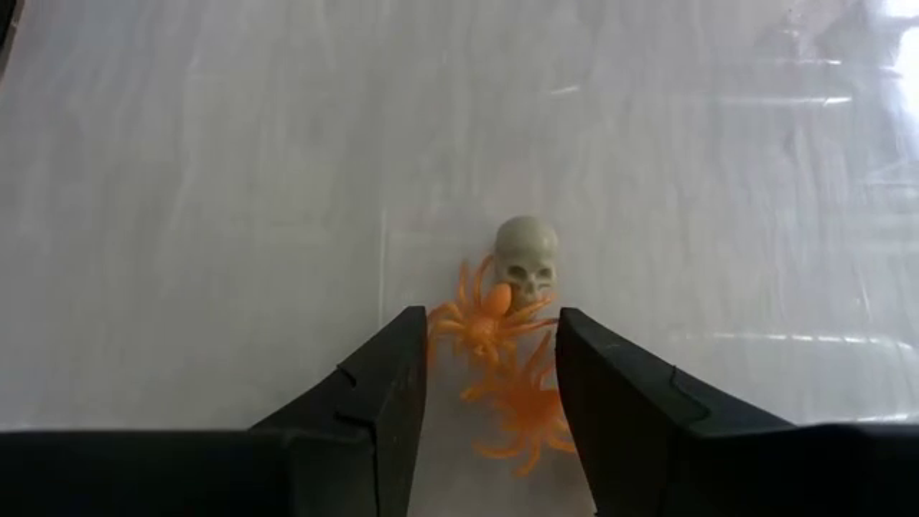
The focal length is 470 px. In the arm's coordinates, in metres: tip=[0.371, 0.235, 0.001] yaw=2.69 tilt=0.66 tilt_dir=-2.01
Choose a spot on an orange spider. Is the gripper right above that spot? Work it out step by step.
Orange spider: at (486, 319)
Spot straight below the gripper: (499, 337)
Error right in the picture ≈ -0.003 m
Error up in the picture ≈ 0.004 m
Picture right, in the arm's axes = (cos(yaw), sin(yaw)) = (cos(2.69), sin(2.69)) = (-0.900, 0.436)
Picture up, in the arm's axes = (-sin(yaw), cos(yaw)) = (-0.436, -0.900)
Move = error right * picture right + error up * picture up = -0.003 * (-0.900, 0.436) + 0.004 * (-0.436, -0.900) = (0.001, -0.005) m
Target = tip + move = (0.371, 0.235) + (0.001, -0.005) = (0.372, 0.230) m
Length of the move = sqrt(0.001^2 + (-0.005)^2) = 0.005 m
Lined up (within 0.02 m)? 0.005 < 0.02, so yes
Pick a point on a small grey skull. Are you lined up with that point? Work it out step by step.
Small grey skull: at (526, 256)
Spot straight below the gripper: (499, 337)
Error right in the picture ≈ 0.007 m
Error up in the picture ≈ 0.020 m
Picture right, in the arm's axes = (cos(yaw), sin(yaw)) = (cos(2.69), sin(2.69)) = (-0.900, 0.436)
Picture up, in the arm's axes = (-sin(yaw), cos(yaw)) = (-0.436, -0.900)
Move = error right * picture right + error up * picture up = 0.007 * (-0.900, 0.436) + 0.020 * (-0.436, -0.900) = (-0.015, -0.015) m
Target = tip + move = (0.371, 0.235) + (-0.015, -0.015) = (0.356, 0.220) m
Length of the move = sqrt((-0.015)^2 + (-0.015)^2) = 0.021 m
Lined up (within 0.02 m)? 0.021 >= 0.02, so no
